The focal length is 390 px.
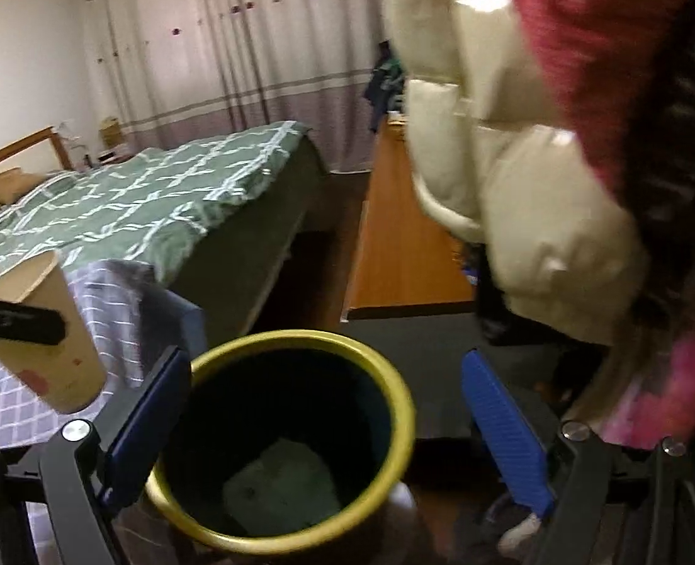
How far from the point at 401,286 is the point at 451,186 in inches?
14.70

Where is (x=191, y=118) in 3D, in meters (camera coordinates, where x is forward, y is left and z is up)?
(2.799, 1.284, 1.335)

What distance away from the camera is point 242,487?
1.235ft

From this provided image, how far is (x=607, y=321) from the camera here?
20.0 cm

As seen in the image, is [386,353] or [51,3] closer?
[386,353]

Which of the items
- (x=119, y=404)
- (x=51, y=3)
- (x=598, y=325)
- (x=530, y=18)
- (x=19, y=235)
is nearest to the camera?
(x=119, y=404)

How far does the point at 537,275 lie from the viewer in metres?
0.202

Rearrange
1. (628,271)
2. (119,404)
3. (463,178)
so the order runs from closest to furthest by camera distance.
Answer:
(119,404), (628,271), (463,178)

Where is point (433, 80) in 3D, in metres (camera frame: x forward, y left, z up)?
(0.255, -0.066, 0.149)

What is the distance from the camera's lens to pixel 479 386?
103mm

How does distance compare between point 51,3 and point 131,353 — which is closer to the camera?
point 131,353

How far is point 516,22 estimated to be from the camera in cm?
16.3

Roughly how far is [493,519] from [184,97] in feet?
10.811

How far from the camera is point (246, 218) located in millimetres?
1285

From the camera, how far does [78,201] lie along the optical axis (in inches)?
64.09

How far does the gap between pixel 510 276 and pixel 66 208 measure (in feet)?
6.687

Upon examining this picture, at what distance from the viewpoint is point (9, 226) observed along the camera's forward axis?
152.8 centimetres

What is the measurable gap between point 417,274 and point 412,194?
0.371 meters

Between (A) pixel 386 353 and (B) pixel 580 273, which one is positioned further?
(A) pixel 386 353

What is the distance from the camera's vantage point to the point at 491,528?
517 mm

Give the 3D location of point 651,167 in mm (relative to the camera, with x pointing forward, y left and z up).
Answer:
(112, -120, 41)

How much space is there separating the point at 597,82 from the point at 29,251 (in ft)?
5.563

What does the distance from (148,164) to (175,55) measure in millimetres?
1347
